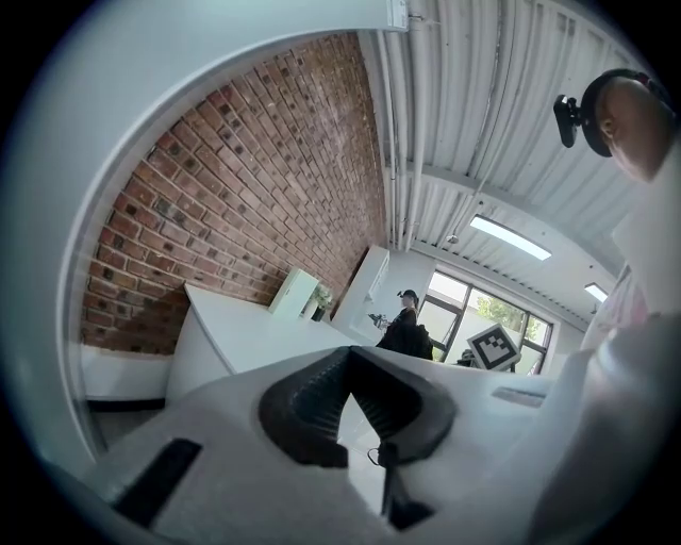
The scene depth at pixel (206, 271) is 582 mm.
The straight-line distance between pixel (451, 150) and pixel (206, 271) is 2377 mm.
In this photo, of pixel (458, 209) and pixel (261, 236), the more distant one is pixel (458, 209).
Seen from the camera, pixel (411, 168) lies at a depth of 1723 mm.
